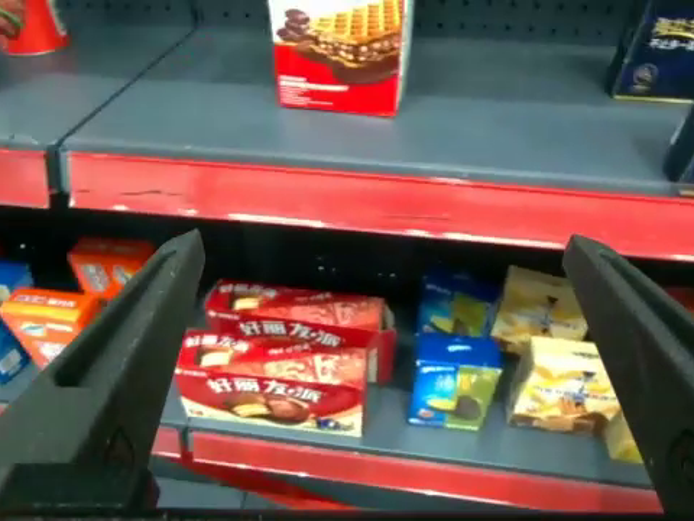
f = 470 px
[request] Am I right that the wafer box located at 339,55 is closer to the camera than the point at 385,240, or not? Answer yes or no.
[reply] Yes
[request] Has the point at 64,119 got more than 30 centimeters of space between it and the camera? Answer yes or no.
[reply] Yes
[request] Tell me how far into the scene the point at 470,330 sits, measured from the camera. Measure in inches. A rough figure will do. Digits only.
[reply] 28
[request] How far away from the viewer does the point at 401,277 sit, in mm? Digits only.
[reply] 801
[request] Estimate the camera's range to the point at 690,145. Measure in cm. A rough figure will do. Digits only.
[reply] 30
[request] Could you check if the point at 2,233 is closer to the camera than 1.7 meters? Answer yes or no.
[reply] Yes
